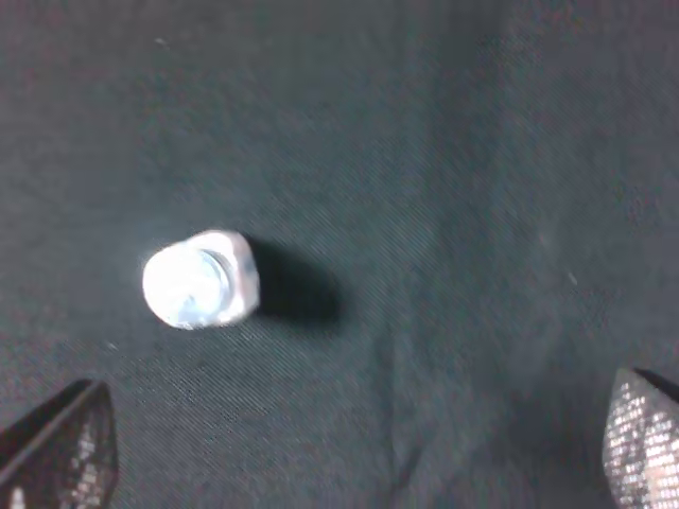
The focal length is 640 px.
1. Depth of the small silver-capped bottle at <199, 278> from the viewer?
The image puts the small silver-capped bottle at <199, 278> at a depth of 24.8 centimetres.
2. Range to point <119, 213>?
The camera depth at point <119, 213> is 33.0 centimetres.
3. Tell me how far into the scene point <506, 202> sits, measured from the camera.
From the lens, point <506, 202> is about 33.3 centimetres away.
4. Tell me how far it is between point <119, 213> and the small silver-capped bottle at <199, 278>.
Straight-line distance, point <119, 213> to the small silver-capped bottle at <199, 278>: 10.5 centimetres.
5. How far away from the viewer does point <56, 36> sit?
The camera is separated from point <56, 36> by 32.6 centimetres.
